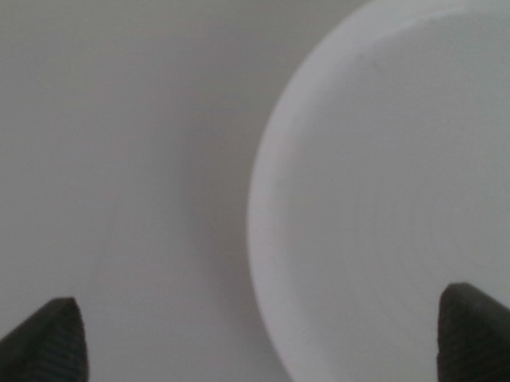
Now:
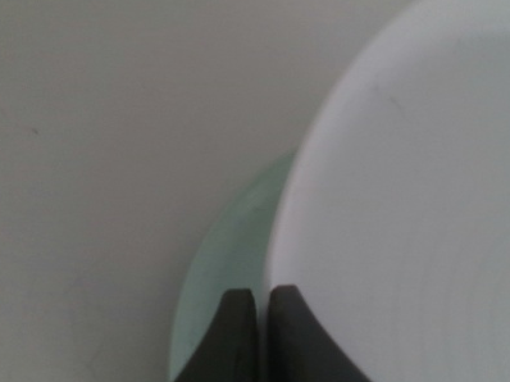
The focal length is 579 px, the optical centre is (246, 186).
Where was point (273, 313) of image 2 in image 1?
on the gripper
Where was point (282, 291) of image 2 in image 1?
on the gripper
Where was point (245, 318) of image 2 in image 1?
on the gripper
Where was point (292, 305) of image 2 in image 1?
on the gripper
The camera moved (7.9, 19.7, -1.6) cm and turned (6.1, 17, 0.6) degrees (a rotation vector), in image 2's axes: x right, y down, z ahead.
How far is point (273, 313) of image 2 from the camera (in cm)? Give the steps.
In image 1: it moves with the camera, so can't triangulate
Estimated depth ≈ 10.3 cm
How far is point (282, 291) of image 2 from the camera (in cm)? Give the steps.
In image 1: it moves with the camera, so can't triangulate
Estimated depth ≈ 11.4 cm
